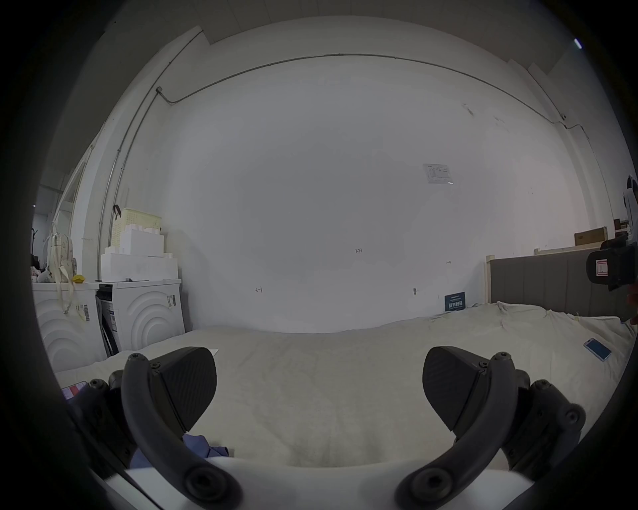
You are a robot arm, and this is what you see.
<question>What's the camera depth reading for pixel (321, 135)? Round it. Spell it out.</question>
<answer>One hundred nineteen centimetres</answer>
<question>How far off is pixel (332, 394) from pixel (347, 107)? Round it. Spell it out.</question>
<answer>One hundred seventy-seven centimetres</answer>
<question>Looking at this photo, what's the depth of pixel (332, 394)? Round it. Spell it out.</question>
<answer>Forty-three centimetres</answer>
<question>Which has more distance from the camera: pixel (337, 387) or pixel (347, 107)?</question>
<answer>Pixel (347, 107)</answer>
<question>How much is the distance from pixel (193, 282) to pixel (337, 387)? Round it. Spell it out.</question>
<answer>One hundred twenty-six centimetres</answer>
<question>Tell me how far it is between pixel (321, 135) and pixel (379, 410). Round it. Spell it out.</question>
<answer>One hundred fifty-one centimetres</answer>
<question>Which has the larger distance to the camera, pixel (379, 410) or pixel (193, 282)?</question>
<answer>Pixel (193, 282)</answer>
